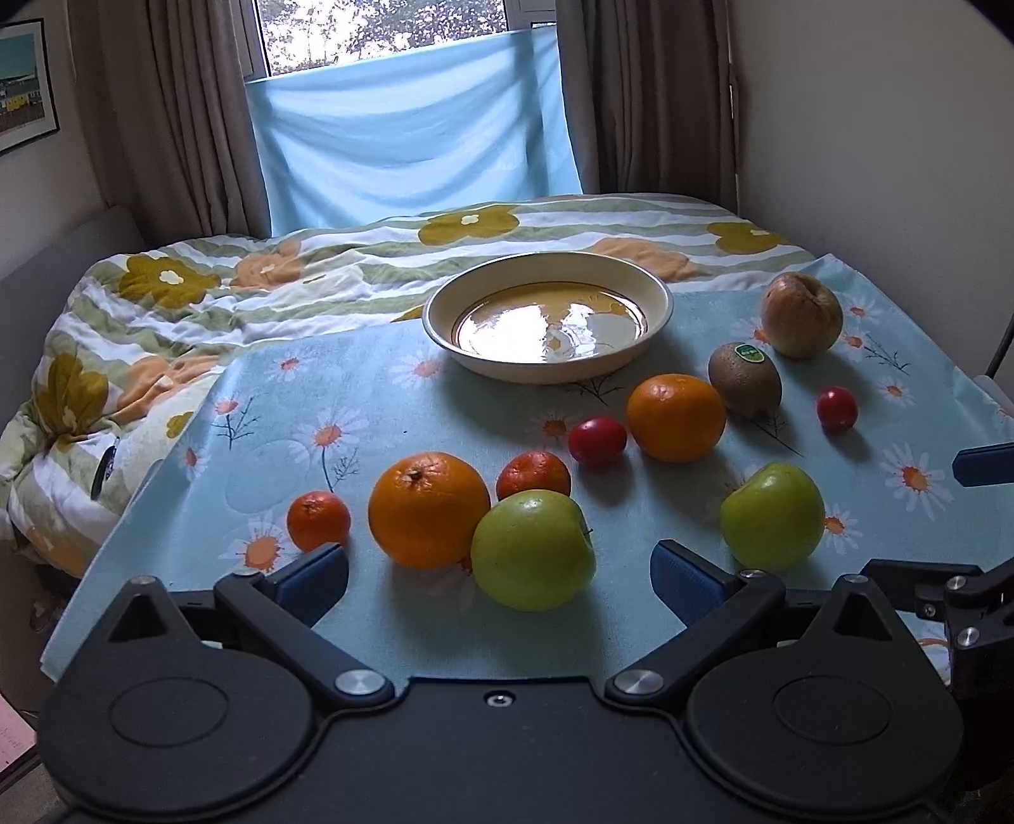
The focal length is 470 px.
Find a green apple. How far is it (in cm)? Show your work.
Position in the image: (533, 550)
Endpoints: (472, 566), (590, 537)
Size in the image = sqrt((590 - 472)^2 + (566 - 537)^2) = 122 px
Physical size ≈ 5.1 cm
Depth = focal length * physical size / size in the image = 470 * 5.1 / 122 = 19.6 cm
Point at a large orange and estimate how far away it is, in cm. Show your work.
Position in the image: (428, 508)
Endpoints: (401, 565), (451, 455)
Size in the image = sqrt((451 - 401)^2 + (565 - 455)^2) = 121 px
Physical size ≈ 5.8 cm
Depth = focal length * physical size / size in the image = 470 * 5.8 / 121 = 22.5 cm
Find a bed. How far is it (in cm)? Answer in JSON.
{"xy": [191, 298], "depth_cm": 100.4}
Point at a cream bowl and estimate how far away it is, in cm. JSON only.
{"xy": [547, 314], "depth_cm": 39.6}
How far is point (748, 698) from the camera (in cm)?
5.3
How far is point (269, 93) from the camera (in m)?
1.157
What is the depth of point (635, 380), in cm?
32.5
